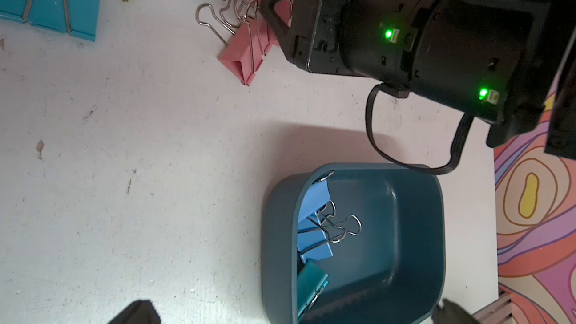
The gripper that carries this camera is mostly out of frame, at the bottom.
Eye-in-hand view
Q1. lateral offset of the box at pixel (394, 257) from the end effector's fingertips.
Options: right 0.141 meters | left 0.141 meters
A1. right 0.141 meters

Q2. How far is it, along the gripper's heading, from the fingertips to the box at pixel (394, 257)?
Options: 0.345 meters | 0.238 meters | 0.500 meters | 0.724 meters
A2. 0.238 meters

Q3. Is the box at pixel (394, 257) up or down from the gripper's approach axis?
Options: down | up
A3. down

